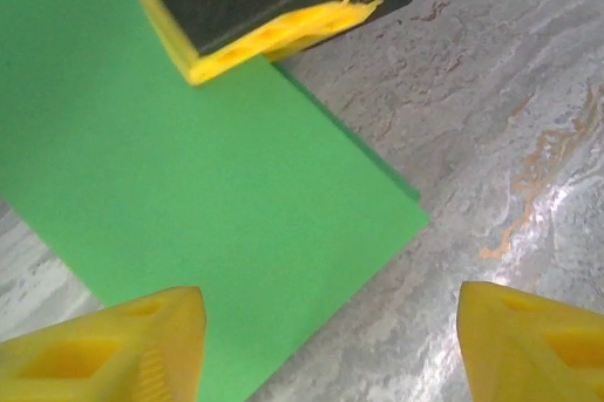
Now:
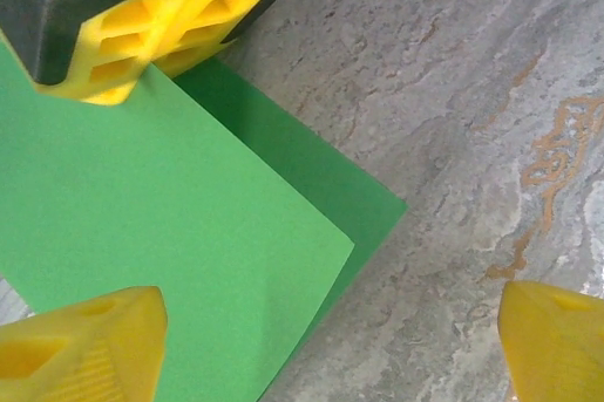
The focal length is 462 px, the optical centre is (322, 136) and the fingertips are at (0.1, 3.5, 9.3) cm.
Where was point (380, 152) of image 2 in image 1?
[408, 151]
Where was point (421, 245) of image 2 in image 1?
[433, 228]
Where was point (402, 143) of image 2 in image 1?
[426, 146]
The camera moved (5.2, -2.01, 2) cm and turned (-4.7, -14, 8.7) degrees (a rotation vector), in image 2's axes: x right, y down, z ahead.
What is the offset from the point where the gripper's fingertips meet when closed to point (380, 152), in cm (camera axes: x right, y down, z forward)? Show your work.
Match in image 1: (408, 151)
Lens distortion: small
Corrected for the turn = (408, 151) rotated by (4.7, 14, -8.7) degrees = (531, 89)
Shift in x = 531 − 380 = 151 px
Pixels from centre = 531 − 322 = 209 px
Depth = (focal length × move right − pixels from centre × move ahead) / shift = (462 × 5.2 − 209 × 2) / 151 = (2402.4 − 418) / 151 = 1984.4 / 151 = 13.1 cm
Right of the camera = (x − centre x) × depth / focal length = (380 − 322) × 13.1 / 462 = 1.6 cm
Down from the camera = (y − centre y) × depth / focal length = (152 − 136) × 13.1 / 462 = 0.5 cm
From the fingertips = (right, down, depth) − fingertips = (1.6, 0.5, 13.1) − (0.1, 3.5, 9.3) = (1.5, -3.0, 3.8) cm
If I closed now, would that point be between the fingertips? no
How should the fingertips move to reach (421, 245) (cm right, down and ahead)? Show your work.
Match in image 1: (433, 228)
Lens distortion: small
Corrected for the turn = (433, 228) rotated by (4.7, 14, -8.7) degrees = (571, 168)
Shift in x = 571 − 421 = 150 px
Pixels from centre = 571 − 322 = 249 px
Depth = (focal length × move right − pixels from centre × move ahead) / shift = (462 × 5.2 − 249 × 2) / 150 = (2402.4 − 498) / 150 = 1904.4 / 150 = 12.7 cm
Right of the camera = (x − centre x) × depth / focal length = (421 − 322) × 12.7 / 462 = 2.7 cm
Down from the camera = (y − centre y) × depth / focal length = (245 − 136) × 12.7 / 462 = 3.0 cm
From the fingertips = (right, down, depth) − fingertips = (2.7, 3.0, 12.7) − (0.1, 3.5, 9.3) = (2.6, -0.5, 3.4) cm
If I closed now, would that point be between the fingertips? no
